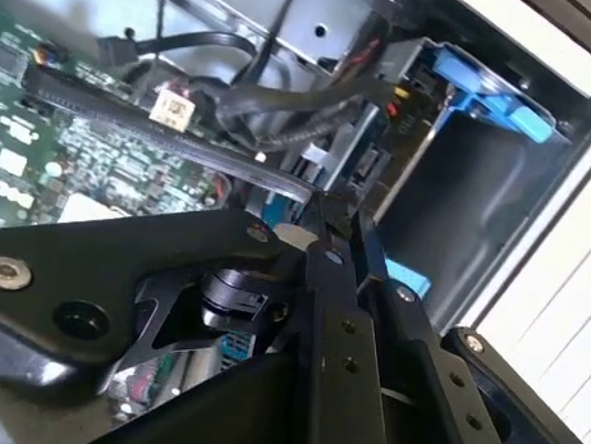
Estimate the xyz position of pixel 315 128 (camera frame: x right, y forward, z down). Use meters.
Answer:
(0.009, 0.223, -0.040)

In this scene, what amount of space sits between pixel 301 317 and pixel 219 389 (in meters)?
0.024

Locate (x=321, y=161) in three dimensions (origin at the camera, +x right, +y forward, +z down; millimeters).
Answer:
(12, 233, -27)

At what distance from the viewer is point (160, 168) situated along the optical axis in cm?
31.3

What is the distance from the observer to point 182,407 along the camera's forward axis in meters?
0.070

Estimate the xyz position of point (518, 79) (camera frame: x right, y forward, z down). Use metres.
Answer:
(0.077, 0.174, -0.049)

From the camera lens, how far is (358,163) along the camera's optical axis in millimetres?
190

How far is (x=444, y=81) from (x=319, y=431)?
145 millimetres

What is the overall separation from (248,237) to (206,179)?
21.3 centimetres

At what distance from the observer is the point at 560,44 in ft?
0.519

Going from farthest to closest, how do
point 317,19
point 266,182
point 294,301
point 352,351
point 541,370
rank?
point 541,370 → point 317,19 → point 266,182 → point 294,301 → point 352,351

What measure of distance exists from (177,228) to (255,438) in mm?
45

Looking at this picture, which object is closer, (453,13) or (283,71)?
(453,13)

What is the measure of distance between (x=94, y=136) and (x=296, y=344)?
0.254 metres

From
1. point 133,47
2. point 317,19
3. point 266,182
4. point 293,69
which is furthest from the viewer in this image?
point 293,69

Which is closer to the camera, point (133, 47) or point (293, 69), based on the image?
point (133, 47)

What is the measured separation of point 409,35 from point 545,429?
151 millimetres

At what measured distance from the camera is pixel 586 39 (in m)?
0.158

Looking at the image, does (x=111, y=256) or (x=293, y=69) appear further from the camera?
(x=293, y=69)

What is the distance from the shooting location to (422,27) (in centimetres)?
18.5

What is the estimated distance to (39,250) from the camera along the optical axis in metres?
0.078

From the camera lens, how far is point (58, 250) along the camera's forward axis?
8.0 cm

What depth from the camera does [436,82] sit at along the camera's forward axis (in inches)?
7.05
